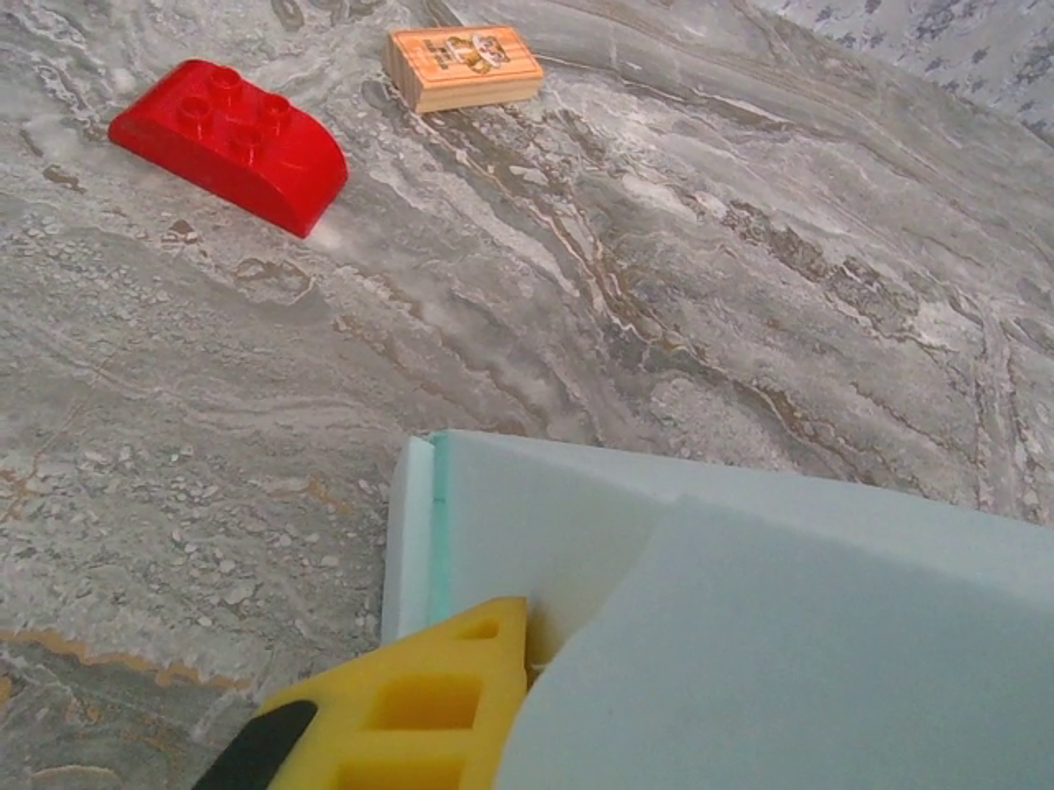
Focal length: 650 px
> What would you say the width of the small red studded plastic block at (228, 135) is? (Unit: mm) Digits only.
36
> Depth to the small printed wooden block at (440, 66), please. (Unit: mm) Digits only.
248
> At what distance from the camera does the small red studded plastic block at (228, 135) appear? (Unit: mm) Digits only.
191
